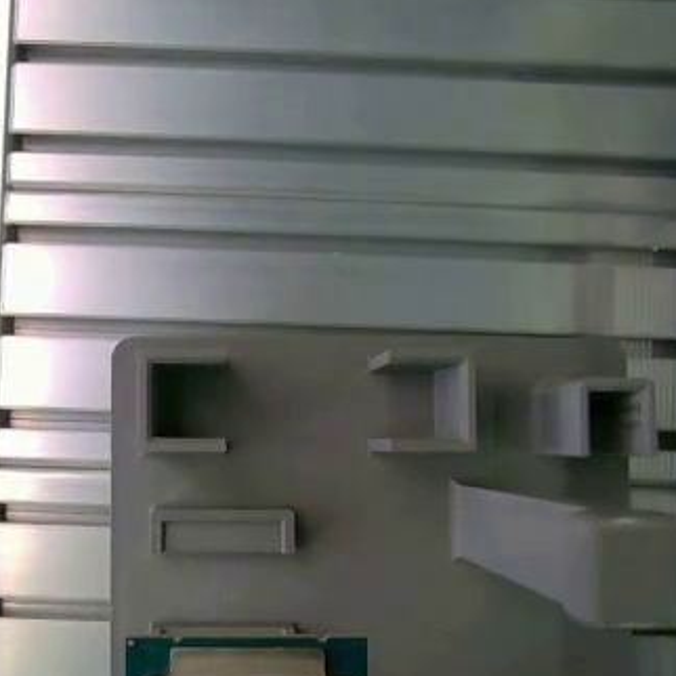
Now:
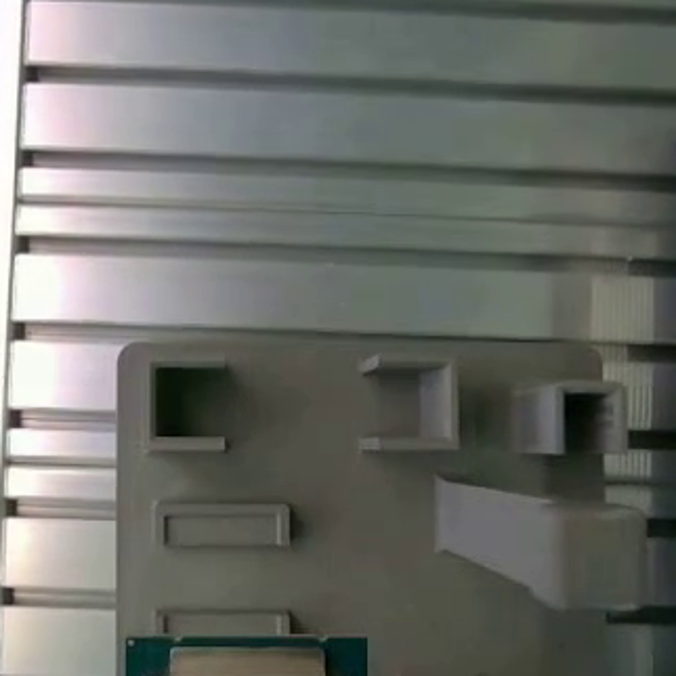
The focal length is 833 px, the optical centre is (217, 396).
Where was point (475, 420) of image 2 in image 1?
[493, 420]
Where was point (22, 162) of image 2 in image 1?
[11, 147]
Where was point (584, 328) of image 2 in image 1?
[607, 322]
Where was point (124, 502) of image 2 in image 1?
[119, 507]
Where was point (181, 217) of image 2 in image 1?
[179, 204]
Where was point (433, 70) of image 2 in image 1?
[446, 49]
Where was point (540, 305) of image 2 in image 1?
[560, 298]
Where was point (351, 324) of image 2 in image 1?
[360, 318]
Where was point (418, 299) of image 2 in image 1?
[431, 291]
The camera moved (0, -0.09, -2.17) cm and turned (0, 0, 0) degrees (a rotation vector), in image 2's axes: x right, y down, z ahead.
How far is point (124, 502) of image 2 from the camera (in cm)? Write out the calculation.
In image 1: (119, 507)
Lens distortion: small
With the camera's turn undone = (119, 507) rotated by (0, 0, 0) degrees = (119, 507)
Disparity in x = 119 - 124 = -5 px, too small to triangulate
Depth: about 36.6 cm
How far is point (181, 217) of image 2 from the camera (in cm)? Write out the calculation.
In image 1: (179, 204)
Lens distortion: small
With the camera's turn undone = (179, 204) rotated by (0, 0, 0) degrees = (179, 204)
Disparity in y = 204 - 217 = -13 px
Pixels from centre = 204 - 396 = -192 px
Depth = (focal length * move down - pixels from centre * move ahead) / disparity = (833 * (-0.09) - (-192) * (-2.17)) / (-13) = (-74.97 - 416.64) / (-13) = -491.61 / (-13) = 37.8 cm
